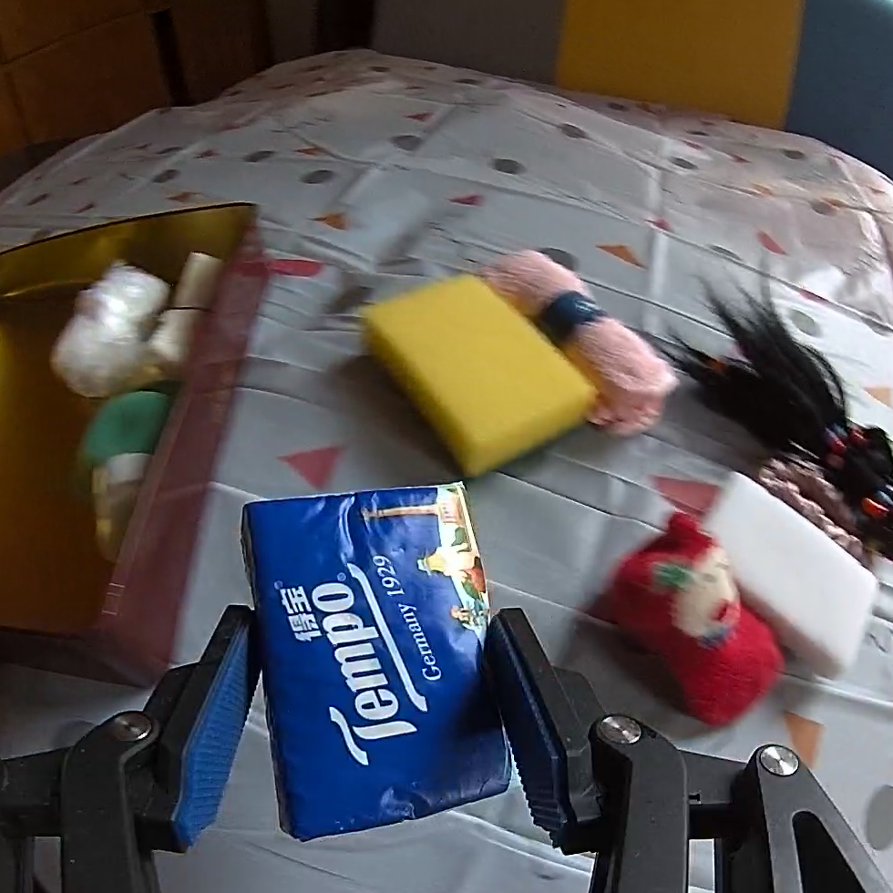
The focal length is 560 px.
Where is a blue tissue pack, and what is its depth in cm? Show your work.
Location: (368, 586)
Opposite edges: (261, 673), (481, 643)
Size in pixels = √((481 − 261)² + (673 − 643)²) = 222 px
Real size ≈ 4.5 cm
Distance = focal length × real size ÷ size in pixels = 560 × 4.5 ÷ 222 = 11.4 cm
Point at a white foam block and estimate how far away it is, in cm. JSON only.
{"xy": [814, 594], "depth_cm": 18.4}
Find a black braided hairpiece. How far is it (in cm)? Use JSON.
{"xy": [784, 393], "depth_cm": 23.8}
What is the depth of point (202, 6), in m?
0.956
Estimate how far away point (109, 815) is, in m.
0.057
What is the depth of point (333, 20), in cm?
89.5
